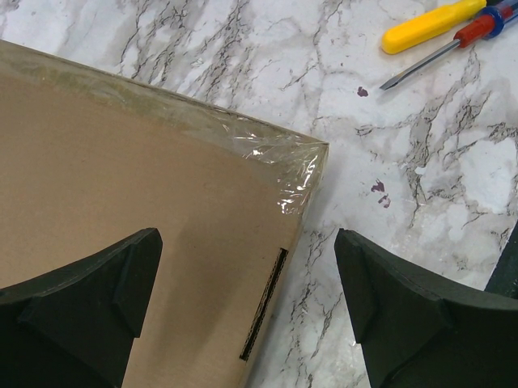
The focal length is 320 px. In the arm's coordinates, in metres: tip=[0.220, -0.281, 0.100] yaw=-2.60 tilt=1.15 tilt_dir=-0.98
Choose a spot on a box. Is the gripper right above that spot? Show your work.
Box: at (108, 157)
Spot straight below the gripper: (253, 244)
Offset right in the image ≈ -0.087 m
Offset up in the image ≈ 0.052 m
Image right, in the arm's axes = (cos(yaw), sin(yaw)) = (cos(-2.60), sin(-2.60)) = (-0.857, -0.516)
Image up, in the arm's axes = (-sin(yaw), cos(yaw)) = (0.516, -0.857)
Move = offset right · image right + offset up · image up = -0.087 · (-0.857, -0.516) + 0.052 · (0.516, -0.857) = (0.101, 0.000) m
New position = tip + move = (0.220, -0.281) + (0.101, 0.000) = (0.321, -0.281) m
Length of the move = √(0.101² + 0.000²) = 0.101 m
Lined up (within 0.02 m)? 0.101 ≥ 0.02, so no
